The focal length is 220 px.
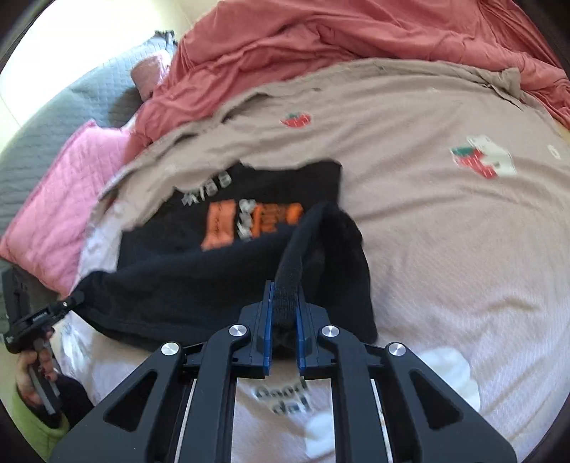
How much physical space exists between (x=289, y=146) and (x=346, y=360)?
0.310 metres

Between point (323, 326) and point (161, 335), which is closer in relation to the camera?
point (323, 326)

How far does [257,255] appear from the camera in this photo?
6.69 inches

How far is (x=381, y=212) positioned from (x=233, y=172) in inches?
8.48

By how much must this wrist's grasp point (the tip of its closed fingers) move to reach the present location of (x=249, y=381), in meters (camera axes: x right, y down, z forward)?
(-0.029, 0.089, 0.024)

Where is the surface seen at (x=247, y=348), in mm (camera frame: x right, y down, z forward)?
(-13, 42, 71)

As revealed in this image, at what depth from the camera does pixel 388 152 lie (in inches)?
9.32

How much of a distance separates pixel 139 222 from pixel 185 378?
42.4 cm

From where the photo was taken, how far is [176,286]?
20.3cm

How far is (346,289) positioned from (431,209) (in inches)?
4.77

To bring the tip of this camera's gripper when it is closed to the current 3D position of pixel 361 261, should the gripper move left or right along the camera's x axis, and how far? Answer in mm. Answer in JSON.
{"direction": "right", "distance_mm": 57}

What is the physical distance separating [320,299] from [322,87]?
0.422 m

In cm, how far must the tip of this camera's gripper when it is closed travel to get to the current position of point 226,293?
8.1

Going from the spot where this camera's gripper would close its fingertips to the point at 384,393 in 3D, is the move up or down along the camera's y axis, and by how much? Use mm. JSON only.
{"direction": "down", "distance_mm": 20}

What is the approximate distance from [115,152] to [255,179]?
668 mm

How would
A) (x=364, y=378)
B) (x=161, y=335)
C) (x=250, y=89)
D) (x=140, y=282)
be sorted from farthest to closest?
(x=250, y=89) > (x=140, y=282) > (x=161, y=335) > (x=364, y=378)

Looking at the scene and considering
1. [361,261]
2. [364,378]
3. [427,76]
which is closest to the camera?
[364,378]

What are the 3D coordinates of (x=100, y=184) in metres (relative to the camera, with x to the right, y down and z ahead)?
(-0.623, -0.170, 0.537)

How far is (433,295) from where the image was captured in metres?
0.141

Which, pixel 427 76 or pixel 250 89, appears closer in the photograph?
pixel 427 76

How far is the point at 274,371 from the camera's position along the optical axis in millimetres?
156

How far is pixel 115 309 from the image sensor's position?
0.227 metres

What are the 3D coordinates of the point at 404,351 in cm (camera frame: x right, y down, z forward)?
(4.4, 4.2, 6.2)

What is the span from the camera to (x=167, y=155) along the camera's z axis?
0.482 m

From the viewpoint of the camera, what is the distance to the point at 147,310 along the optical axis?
20.4 cm

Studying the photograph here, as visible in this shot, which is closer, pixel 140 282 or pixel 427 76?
pixel 140 282

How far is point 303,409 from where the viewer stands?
0.128 metres
